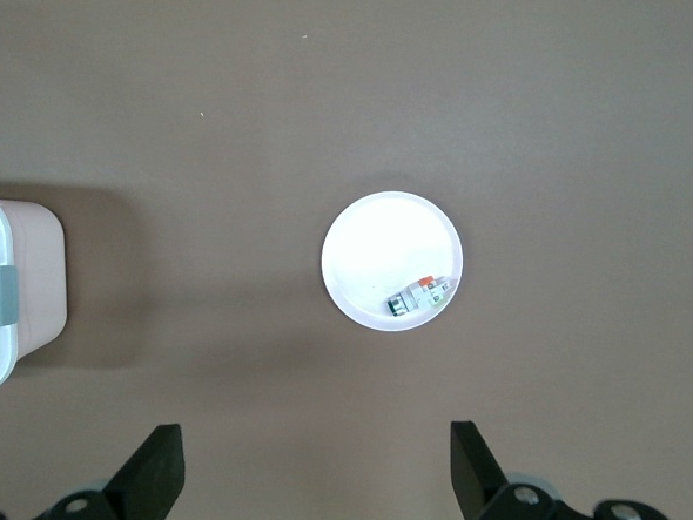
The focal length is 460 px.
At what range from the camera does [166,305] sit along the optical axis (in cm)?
63.6

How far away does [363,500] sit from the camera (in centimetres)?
65.7

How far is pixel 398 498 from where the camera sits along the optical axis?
65.4 centimetres

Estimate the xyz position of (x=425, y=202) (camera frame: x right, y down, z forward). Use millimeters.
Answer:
(103, -74, 591)

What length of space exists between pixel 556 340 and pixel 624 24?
41.5 centimetres

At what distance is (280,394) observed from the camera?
643mm

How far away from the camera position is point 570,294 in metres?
0.609

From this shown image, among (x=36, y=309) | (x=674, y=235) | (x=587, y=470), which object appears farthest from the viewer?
(x=587, y=470)

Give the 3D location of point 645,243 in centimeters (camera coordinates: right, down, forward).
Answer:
(39.6, -2.2, 59.7)

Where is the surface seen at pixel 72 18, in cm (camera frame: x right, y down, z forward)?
(-36.1, -31.8, 59.6)

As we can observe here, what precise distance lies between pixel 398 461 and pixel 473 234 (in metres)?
0.341

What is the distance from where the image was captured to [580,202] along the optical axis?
595mm

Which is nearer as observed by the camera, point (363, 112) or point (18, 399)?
point (363, 112)

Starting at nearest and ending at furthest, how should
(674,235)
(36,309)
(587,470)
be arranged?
(36,309)
(674,235)
(587,470)

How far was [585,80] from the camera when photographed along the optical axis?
57.7cm

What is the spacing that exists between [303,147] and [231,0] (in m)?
0.207

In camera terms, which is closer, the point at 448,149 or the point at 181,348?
the point at 448,149

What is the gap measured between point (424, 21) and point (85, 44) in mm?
446

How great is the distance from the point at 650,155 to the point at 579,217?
11.7 cm

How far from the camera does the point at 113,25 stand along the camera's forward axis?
1.952ft

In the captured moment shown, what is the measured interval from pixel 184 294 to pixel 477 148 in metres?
0.442

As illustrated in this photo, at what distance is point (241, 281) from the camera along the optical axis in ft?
2.057

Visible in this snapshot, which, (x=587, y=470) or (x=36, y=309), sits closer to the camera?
(x=36, y=309)
